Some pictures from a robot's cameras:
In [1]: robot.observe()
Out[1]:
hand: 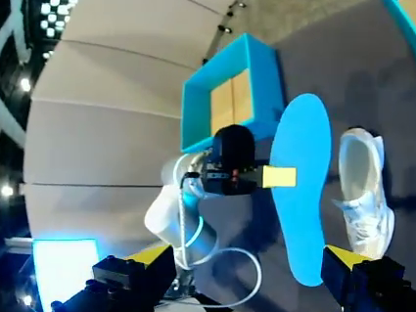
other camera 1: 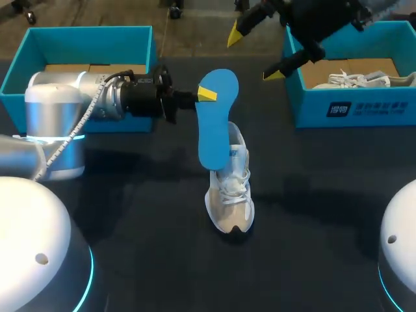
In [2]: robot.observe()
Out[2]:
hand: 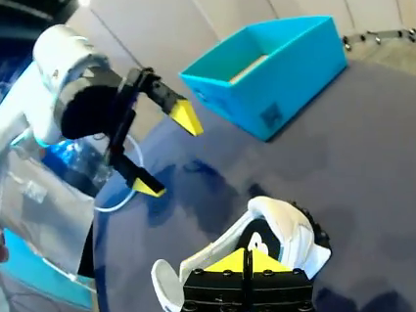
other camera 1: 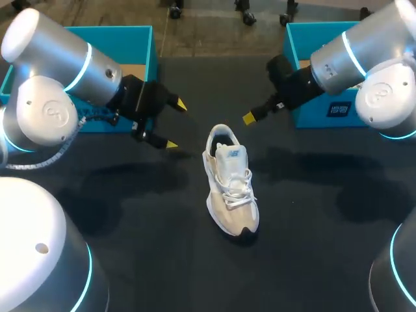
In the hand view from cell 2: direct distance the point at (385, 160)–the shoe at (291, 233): 197 mm.
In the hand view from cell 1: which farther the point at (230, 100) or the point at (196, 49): The point at (196, 49).
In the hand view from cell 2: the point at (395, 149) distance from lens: 210 mm.
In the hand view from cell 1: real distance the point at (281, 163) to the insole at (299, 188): 42 mm.
